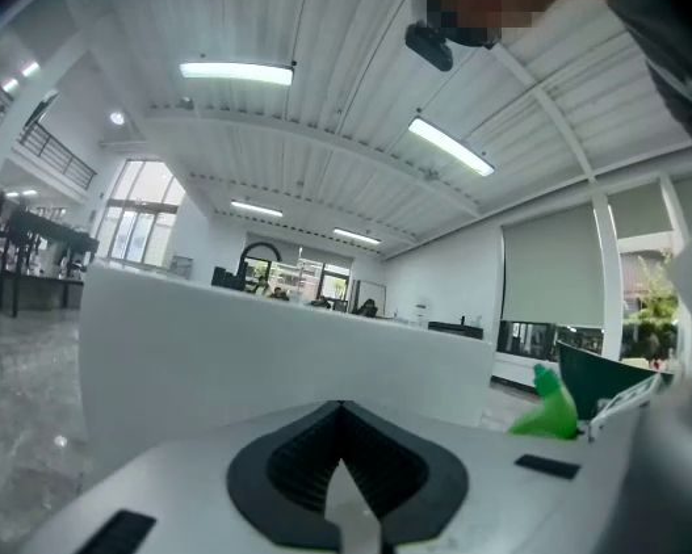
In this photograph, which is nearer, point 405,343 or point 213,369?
point 213,369

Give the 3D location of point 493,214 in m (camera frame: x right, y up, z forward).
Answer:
(2.800, 1.254, 3.298)

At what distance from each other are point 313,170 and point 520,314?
4266 millimetres

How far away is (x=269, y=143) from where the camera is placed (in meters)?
2.837

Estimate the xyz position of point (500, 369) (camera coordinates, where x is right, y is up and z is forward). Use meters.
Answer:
(2.406, -1.351, 2.405)

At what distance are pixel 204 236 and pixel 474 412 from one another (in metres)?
6.277

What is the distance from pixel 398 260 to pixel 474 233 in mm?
2526

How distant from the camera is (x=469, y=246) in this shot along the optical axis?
372.2 centimetres

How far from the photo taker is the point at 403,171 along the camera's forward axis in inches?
111.13

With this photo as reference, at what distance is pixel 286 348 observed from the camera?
0.217 m

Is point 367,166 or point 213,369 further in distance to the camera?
point 367,166

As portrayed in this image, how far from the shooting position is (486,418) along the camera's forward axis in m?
1.225

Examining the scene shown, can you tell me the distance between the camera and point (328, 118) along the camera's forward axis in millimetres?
2307

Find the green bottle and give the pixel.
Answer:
(549, 411)

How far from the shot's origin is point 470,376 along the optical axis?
1.015 feet

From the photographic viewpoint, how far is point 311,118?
233.3 cm

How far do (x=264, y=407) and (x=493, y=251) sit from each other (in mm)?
4147

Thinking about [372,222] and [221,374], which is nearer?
[221,374]
